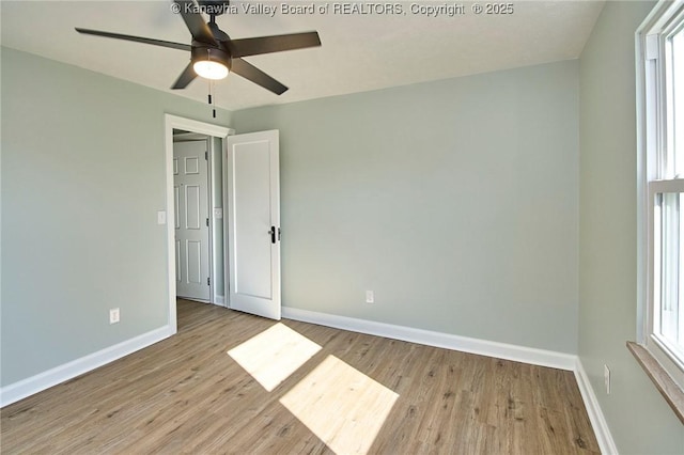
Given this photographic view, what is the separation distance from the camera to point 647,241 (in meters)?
1.37

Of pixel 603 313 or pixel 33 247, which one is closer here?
pixel 603 313

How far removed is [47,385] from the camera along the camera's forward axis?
8.40ft

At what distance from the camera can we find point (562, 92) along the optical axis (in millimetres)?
2654

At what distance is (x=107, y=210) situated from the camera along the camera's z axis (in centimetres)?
295

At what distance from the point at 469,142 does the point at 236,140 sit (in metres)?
2.57

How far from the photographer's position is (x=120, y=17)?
2004mm

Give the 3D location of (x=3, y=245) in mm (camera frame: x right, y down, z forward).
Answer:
(-2263, 118, 2336)

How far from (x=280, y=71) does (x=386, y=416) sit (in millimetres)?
2691

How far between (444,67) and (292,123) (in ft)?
5.68

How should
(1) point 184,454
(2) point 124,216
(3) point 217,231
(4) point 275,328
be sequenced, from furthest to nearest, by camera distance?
(3) point 217,231 → (4) point 275,328 → (2) point 124,216 → (1) point 184,454

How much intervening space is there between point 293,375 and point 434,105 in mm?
2579

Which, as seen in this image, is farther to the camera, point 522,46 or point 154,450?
point 522,46

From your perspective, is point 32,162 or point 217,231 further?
point 217,231

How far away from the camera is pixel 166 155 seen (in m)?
3.43

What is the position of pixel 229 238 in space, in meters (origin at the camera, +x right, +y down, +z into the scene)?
(-1.36, 0.14, 4.21)

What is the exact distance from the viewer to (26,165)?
2432 millimetres

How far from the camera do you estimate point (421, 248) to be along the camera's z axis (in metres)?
3.24

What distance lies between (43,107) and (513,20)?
127 inches

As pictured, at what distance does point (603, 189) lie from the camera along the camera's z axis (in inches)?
77.2

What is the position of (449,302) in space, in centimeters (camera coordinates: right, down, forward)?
(97, 68, 315)

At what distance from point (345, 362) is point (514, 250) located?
1.68 meters

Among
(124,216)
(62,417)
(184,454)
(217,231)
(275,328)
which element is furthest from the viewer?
(217,231)
